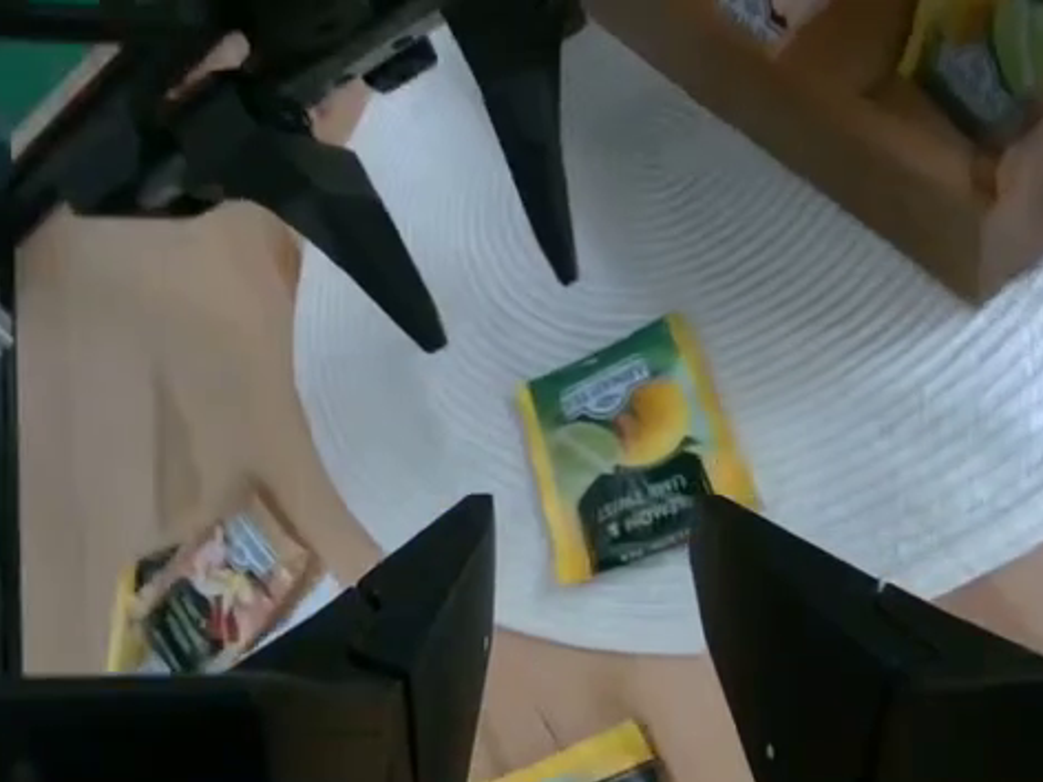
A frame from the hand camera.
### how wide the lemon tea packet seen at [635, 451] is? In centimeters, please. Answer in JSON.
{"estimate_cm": 6.5}

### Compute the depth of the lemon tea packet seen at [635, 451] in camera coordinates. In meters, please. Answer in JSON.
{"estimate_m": 0.230}

